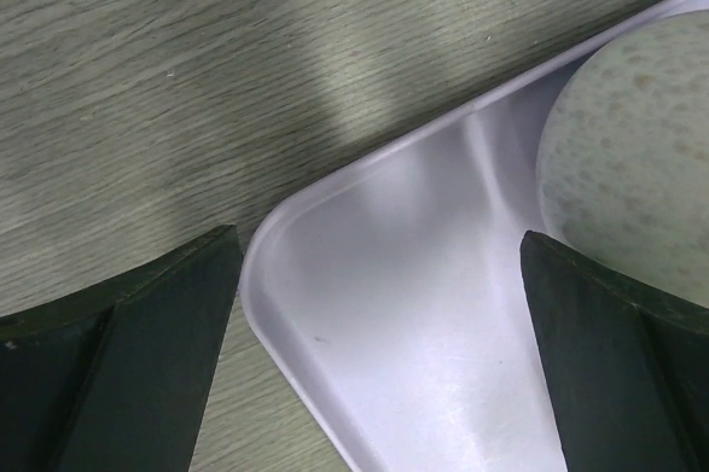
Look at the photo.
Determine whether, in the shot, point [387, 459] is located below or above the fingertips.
below
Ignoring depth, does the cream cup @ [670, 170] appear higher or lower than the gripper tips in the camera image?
higher
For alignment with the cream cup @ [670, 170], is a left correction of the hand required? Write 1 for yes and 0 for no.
0
